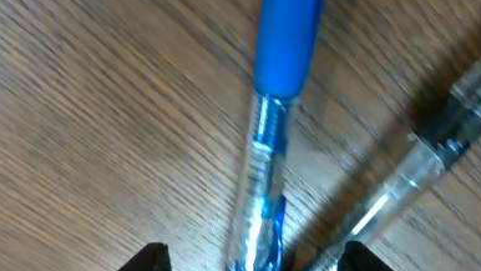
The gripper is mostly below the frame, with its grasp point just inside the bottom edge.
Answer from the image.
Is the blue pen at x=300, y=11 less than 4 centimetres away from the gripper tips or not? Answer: Nope.
